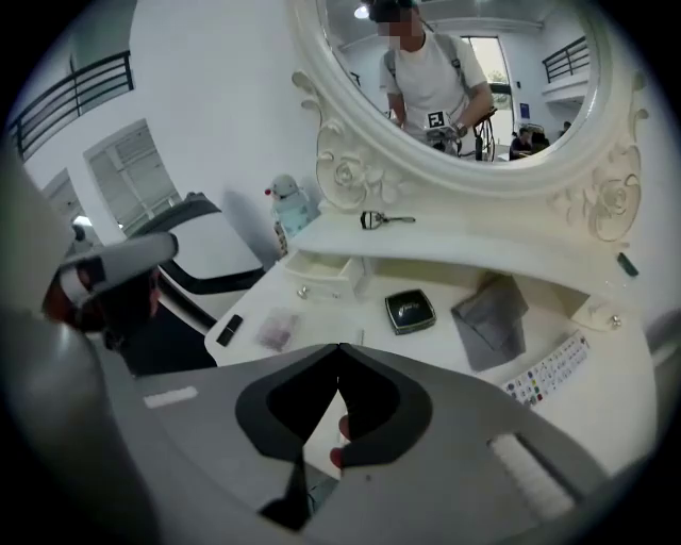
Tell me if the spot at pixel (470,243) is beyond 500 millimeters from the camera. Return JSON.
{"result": false}
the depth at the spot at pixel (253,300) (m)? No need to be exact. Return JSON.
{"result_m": 0.37}
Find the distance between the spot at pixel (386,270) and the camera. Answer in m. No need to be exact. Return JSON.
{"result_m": 0.33}
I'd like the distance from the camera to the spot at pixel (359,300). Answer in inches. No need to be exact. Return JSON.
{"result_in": 11}
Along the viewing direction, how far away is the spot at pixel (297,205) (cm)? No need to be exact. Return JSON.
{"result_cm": 37}
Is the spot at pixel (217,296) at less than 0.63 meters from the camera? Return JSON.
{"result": true}
